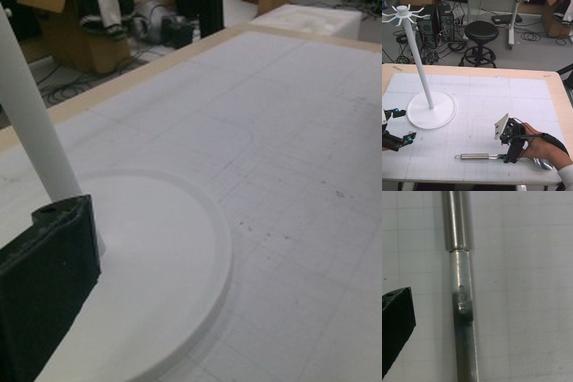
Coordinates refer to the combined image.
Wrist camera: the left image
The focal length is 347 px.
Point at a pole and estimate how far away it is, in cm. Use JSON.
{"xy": [16, 102], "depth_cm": 17.1}
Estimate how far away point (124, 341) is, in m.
0.20
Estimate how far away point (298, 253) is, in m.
0.26
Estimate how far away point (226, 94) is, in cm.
47.5
